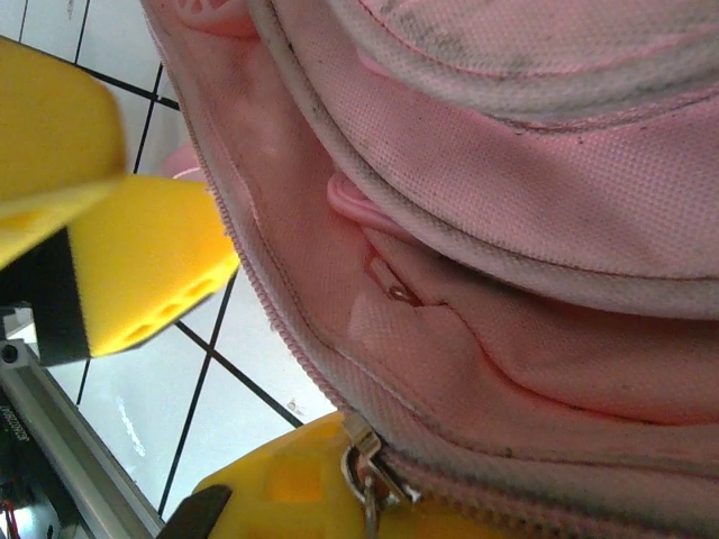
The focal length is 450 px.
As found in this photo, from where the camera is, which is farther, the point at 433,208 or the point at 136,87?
the point at 136,87

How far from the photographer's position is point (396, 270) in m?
0.096

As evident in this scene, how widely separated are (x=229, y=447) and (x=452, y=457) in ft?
0.519

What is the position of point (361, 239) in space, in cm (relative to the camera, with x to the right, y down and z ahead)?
(0.0, -0.8, 10.2)

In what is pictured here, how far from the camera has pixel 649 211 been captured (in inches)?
2.64

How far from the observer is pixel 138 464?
24.2cm

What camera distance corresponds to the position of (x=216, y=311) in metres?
0.207

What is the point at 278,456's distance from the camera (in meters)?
0.072

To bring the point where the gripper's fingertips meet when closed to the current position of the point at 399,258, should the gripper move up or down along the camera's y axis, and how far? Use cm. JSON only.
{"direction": "up", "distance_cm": 3.8}

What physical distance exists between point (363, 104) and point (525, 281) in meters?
0.051

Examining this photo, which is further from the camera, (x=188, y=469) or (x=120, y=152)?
(x=188, y=469)

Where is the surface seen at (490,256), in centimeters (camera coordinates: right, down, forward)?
(2.4, -0.3, 8.2)

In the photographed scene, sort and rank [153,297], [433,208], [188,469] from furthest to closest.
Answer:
[188,469]
[153,297]
[433,208]

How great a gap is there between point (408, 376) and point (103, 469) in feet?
0.885

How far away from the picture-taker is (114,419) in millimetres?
257

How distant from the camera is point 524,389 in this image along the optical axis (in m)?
0.076

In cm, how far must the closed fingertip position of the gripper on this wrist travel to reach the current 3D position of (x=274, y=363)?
10.0

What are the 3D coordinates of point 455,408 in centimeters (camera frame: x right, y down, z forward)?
(1.5, 2.0, 6.7)

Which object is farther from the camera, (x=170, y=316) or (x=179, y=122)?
(x=179, y=122)

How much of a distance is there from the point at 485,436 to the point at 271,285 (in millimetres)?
47

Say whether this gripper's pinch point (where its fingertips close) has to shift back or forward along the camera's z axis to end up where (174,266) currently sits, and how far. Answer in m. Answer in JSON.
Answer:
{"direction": "forward", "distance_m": 0.030}

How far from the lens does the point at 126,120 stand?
25.4cm

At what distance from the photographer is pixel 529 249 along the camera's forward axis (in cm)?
7.7

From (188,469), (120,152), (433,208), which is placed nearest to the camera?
(120,152)

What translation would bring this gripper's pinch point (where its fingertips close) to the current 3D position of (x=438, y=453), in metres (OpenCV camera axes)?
(0.011, -0.006, -0.022)

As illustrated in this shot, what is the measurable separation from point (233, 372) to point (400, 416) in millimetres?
149

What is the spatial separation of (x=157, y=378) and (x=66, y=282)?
0.120 metres
